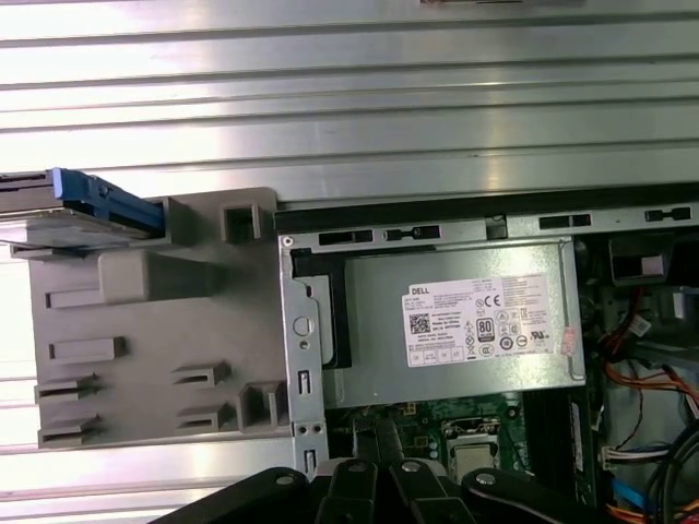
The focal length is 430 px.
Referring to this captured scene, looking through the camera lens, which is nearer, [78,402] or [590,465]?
[590,465]

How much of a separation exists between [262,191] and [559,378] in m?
0.271

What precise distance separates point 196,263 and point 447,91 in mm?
266

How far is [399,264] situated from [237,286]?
0.634 ft

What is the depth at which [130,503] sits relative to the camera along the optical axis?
369 millimetres

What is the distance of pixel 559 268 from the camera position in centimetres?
22.5

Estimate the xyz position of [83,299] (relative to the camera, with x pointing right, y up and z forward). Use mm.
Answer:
(-224, -27, 360)

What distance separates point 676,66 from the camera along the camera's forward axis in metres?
0.394

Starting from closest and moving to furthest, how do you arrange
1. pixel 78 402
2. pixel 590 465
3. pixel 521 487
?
pixel 521 487 < pixel 590 465 < pixel 78 402

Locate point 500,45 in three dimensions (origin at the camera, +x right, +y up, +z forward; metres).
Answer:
(0.138, 0.203, 0.391)

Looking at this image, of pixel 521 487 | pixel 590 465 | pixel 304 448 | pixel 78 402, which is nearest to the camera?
pixel 521 487

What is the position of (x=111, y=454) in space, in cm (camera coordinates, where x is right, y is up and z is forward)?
(-20.6, -16.2, 37.0)

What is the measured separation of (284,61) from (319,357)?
0.294m

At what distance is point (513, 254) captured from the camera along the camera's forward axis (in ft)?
0.738

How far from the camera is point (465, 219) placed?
216 mm

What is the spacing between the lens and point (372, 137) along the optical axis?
1.267 ft

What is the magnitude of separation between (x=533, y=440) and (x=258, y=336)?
0.814ft

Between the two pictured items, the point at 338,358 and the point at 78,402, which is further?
the point at 78,402

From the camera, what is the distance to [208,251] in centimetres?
37.2

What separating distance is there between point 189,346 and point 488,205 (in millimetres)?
276

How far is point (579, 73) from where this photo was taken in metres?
0.392

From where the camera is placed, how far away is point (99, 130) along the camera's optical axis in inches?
14.99
